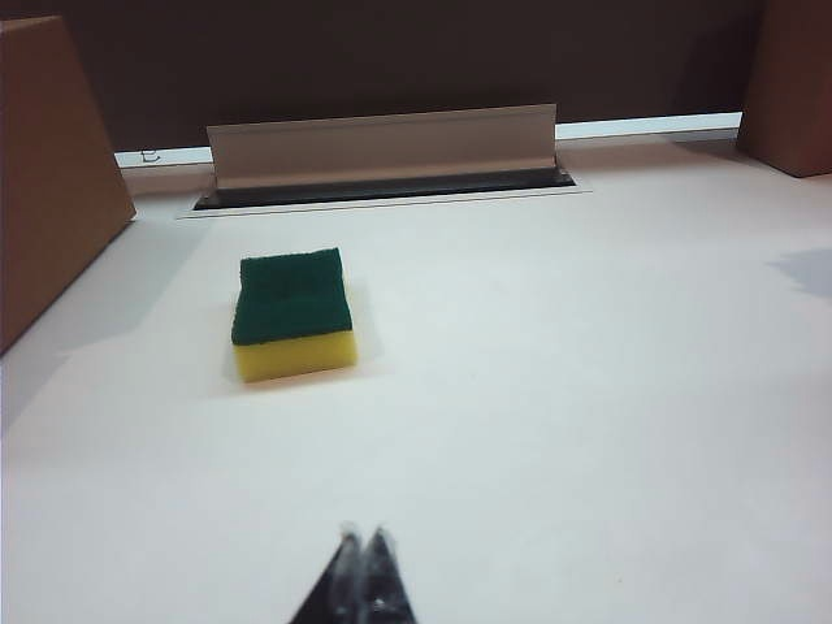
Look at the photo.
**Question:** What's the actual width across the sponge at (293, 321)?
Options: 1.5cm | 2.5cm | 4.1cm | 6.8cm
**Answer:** 6.8cm

